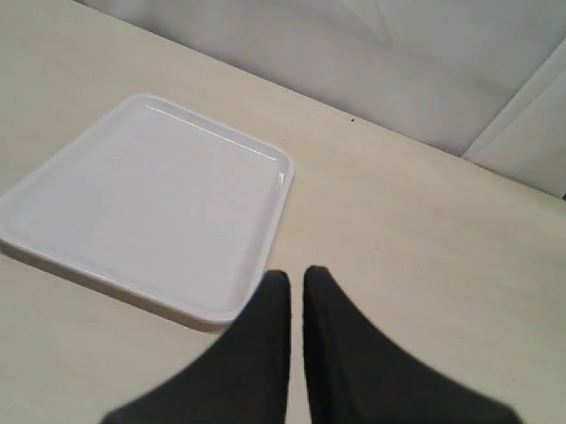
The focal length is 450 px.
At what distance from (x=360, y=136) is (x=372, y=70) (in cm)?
10.6

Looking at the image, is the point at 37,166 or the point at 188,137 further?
the point at 188,137

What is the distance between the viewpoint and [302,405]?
0.313m

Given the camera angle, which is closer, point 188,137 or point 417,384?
point 417,384

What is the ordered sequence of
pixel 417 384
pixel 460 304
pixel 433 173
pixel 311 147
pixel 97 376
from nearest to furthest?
1. pixel 417 384
2. pixel 97 376
3. pixel 460 304
4. pixel 311 147
5. pixel 433 173

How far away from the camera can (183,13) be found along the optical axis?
668 millimetres

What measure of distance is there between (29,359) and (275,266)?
19.3 centimetres

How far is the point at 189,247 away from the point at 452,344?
0.243 m

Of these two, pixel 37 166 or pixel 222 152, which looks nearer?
pixel 37 166

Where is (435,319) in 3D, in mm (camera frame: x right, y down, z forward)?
(139, 98, 423)

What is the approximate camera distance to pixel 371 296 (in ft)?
1.357

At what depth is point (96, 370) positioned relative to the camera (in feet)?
0.896

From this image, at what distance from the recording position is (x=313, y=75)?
0.703 m

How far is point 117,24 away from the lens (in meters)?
0.651

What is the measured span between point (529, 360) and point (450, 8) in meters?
0.455

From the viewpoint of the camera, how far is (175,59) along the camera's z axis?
63.6 cm

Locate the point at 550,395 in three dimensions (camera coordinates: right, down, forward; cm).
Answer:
(23.4, 16.1, 40.9)

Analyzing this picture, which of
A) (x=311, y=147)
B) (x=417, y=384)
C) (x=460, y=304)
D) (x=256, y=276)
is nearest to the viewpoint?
(x=417, y=384)

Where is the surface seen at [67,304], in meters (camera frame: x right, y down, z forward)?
(-0.139, 0.060, 0.297)

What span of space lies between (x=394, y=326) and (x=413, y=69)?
432mm

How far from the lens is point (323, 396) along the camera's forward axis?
0.268ft

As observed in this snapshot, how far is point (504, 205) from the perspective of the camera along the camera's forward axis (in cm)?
68.4

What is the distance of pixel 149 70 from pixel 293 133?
203mm
